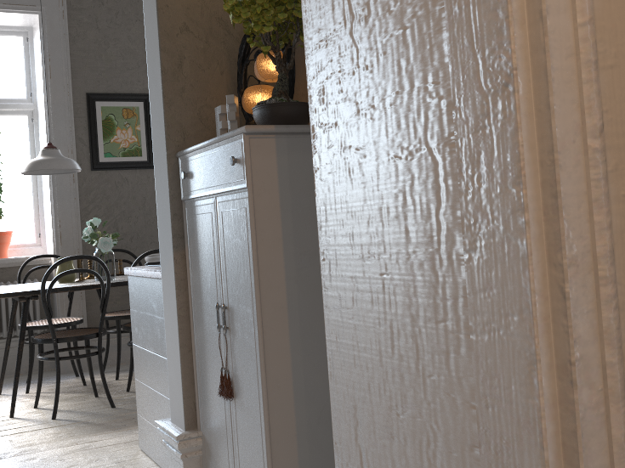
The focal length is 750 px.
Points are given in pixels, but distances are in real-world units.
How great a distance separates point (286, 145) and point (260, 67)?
1.40 feet

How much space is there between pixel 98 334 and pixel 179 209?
203cm

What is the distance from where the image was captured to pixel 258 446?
2232 mm

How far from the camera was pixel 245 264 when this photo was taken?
223cm

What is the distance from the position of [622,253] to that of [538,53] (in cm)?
18

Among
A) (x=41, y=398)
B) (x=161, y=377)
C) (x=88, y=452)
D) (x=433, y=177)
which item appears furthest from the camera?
(x=41, y=398)

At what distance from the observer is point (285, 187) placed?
220 cm

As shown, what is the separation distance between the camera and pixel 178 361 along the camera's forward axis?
2.73 meters

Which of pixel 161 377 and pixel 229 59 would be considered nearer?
pixel 229 59

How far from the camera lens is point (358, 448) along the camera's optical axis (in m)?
0.89

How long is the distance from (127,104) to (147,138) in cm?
31

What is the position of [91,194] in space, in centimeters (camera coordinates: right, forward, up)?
(-174, 589, 31)

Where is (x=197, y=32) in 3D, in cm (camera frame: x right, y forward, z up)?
(-43, 277, 75)

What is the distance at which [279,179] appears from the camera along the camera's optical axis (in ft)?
7.20

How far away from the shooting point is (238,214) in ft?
7.38

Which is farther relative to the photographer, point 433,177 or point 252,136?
point 252,136

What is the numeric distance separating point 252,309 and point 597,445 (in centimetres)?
163

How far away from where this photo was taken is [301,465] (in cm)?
221

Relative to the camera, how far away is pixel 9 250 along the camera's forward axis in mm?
5947

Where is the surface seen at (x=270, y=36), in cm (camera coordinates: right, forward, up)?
(-13, 241, 64)

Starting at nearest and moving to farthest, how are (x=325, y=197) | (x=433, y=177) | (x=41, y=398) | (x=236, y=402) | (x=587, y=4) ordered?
(x=587, y=4)
(x=433, y=177)
(x=325, y=197)
(x=236, y=402)
(x=41, y=398)

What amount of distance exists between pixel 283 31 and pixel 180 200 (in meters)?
0.73

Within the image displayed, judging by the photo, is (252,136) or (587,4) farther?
(252,136)
